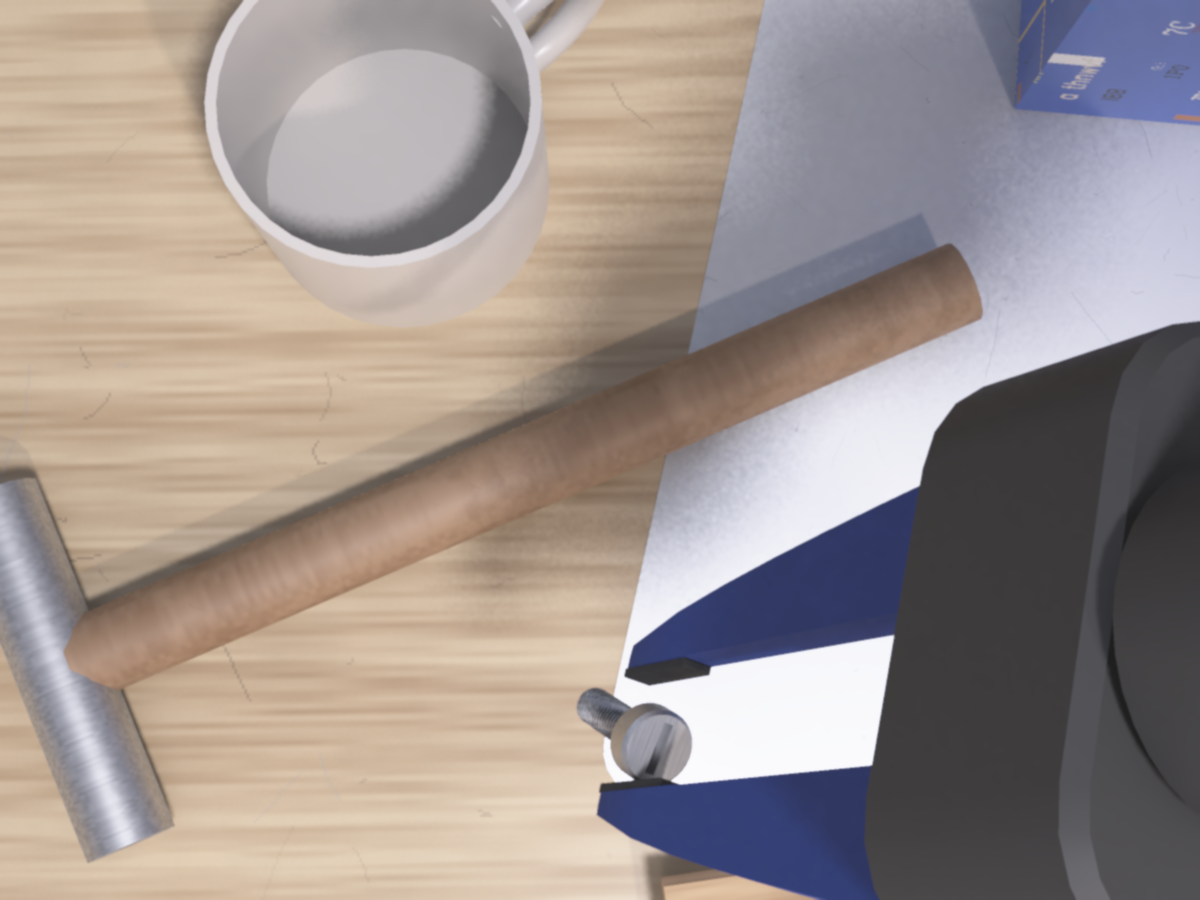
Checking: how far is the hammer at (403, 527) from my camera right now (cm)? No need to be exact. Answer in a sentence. I'd estimate 58 cm.
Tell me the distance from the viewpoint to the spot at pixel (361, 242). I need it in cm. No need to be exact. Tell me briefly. Around 62 cm.
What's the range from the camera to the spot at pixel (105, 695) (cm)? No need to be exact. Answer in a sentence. That's 58 cm.
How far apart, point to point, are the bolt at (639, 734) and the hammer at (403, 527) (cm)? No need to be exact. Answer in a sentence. My estimate is 21 cm.
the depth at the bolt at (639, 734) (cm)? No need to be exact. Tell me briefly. 39 cm or so.
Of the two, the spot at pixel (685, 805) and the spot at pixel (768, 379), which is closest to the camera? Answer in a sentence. The spot at pixel (685, 805) is nearer the lens.
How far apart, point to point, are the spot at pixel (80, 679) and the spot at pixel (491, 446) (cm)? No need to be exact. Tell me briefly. Close to 14 cm.
